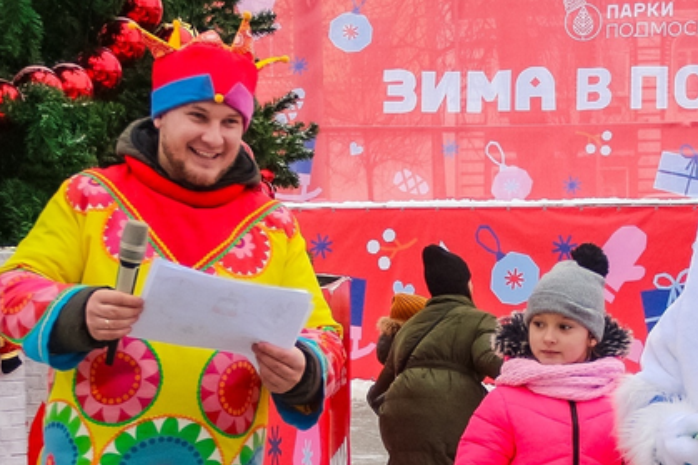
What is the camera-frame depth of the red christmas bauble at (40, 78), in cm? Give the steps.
Edge pixels: (13, 77), (60, 80)
Actual size across the view ≈ 14.4 cm
Apparent size = √((60 - 13)² + (80 - 77)²) = 47 px
Focal length ≈ 1570 px
Distance from the camera = focal length · actual size / apparent size = 1570 · 14.4 / 47 = 481.0 cm
